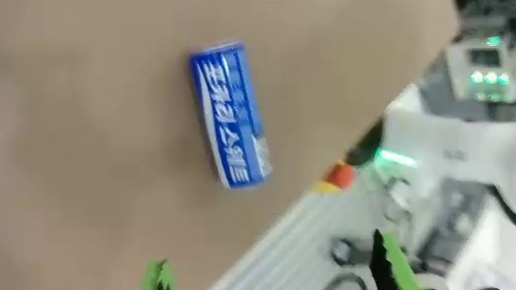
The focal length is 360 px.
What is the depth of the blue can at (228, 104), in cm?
33.0
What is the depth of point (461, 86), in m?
2.40
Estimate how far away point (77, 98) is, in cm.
28.8
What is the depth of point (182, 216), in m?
0.36
